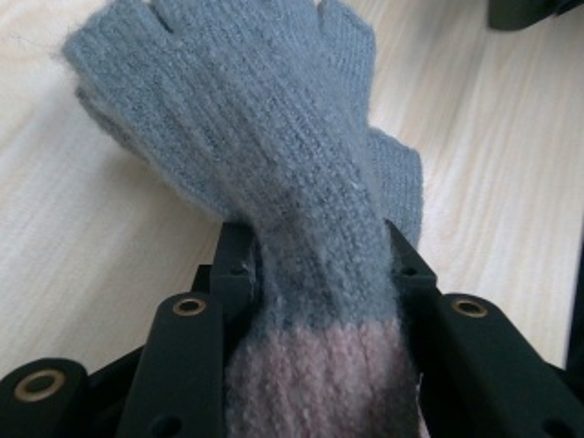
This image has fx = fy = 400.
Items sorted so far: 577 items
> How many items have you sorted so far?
I have sorted 577 items so far.
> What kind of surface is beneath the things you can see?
It is a pale surface with a wood grain.
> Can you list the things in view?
I can see a knitted item that looks like a glove, the jaws of my gripper, a wood-grain surface and part of a dark object at the top right.
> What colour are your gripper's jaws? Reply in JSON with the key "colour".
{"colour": "black"}
> I need to know which of the surface at column 566, row 316 and the surface at column 190, row 219 is farther from the camera. Answer in a sentence.
Measured from the camera, the farther of the surface at column 566, row 316 and the surface at column 190, row 219 is the surface at column 566, row 316.
> Are the camera and the spot at column 276, row 145 more than 10cm apart?
No
> Which one is farther, camera-wise: the surface at column 196, row 312 or the surface at column 471, row 291? Answer in a sentence.
As for the surface at column 196, row 312 and the surface at column 471, row 291, the farther away is the surface at column 471, row 291.
